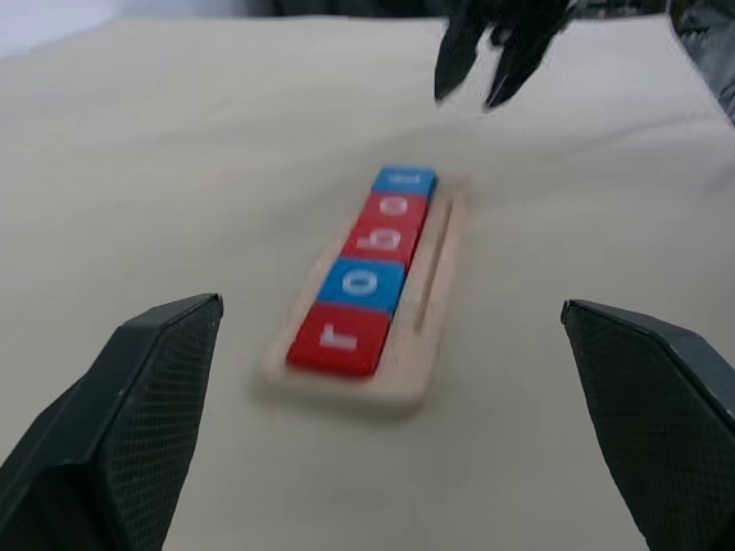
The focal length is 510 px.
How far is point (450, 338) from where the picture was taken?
20.6 cm

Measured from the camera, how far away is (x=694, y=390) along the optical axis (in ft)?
0.215

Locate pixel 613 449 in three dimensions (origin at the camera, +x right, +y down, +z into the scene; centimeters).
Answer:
(4.1, 2.9, 8.3)

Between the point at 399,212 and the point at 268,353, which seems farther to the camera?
the point at 399,212

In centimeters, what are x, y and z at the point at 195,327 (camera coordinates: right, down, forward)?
(-2.9, 0.9, 8.5)

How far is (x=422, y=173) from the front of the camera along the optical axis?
0.993 feet

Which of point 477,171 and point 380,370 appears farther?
point 477,171

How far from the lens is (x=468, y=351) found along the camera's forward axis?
0.653 ft

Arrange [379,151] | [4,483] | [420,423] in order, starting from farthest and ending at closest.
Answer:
[379,151] → [420,423] → [4,483]

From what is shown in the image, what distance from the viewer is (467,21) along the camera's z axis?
29.7 centimetres

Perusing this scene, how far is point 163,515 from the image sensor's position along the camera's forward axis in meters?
0.071

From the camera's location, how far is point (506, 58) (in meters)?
0.290

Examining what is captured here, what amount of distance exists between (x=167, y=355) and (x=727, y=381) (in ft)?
0.251

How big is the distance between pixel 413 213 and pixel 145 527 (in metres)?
0.221

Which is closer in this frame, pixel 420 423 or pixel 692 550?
pixel 692 550

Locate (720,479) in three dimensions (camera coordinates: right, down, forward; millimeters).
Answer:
(43, 25, 62)

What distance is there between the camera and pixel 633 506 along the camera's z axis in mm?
77

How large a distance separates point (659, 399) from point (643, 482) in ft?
0.045

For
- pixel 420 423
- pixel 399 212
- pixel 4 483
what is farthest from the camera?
pixel 399 212

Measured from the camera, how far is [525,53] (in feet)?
0.947

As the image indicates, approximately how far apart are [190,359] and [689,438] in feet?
0.242
